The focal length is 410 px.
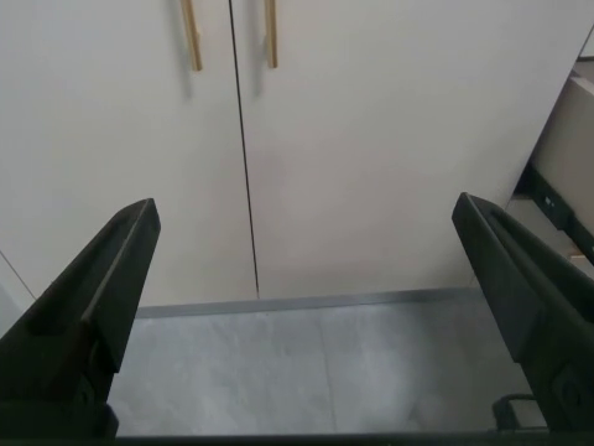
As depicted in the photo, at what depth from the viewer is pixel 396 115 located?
1.655ft

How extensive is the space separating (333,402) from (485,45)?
1.936ft

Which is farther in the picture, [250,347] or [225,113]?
[250,347]

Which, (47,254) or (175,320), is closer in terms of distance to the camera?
(47,254)

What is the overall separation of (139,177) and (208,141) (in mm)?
109

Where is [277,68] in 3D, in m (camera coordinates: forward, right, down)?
(0.445, -0.022, -0.171)

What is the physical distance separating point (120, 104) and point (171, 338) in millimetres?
498

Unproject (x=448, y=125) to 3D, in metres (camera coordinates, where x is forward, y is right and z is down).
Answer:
(0.524, 0.193, -0.125)

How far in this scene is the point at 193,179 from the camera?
0.533 metres

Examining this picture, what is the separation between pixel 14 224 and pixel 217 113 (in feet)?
1.119

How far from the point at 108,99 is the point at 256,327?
1.721 ft

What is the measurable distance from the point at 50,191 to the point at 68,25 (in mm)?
225

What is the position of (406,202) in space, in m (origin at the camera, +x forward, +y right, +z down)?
(0.607, 0.162, -0.031)

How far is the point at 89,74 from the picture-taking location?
0.422 metres

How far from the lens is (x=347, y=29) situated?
0.425 m

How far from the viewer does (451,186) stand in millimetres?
596

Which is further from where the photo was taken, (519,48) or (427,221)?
(427,221)

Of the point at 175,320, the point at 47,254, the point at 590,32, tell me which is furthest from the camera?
the point at 175,320

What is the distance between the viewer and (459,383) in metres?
0.735

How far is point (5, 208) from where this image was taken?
0.526m

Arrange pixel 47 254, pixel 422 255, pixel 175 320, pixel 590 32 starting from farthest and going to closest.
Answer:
pixel 175 320
pixel 422 255
pixel 47 254
pixel 590 32

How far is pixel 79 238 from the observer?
0.580 m

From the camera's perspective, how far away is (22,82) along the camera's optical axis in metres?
0.418
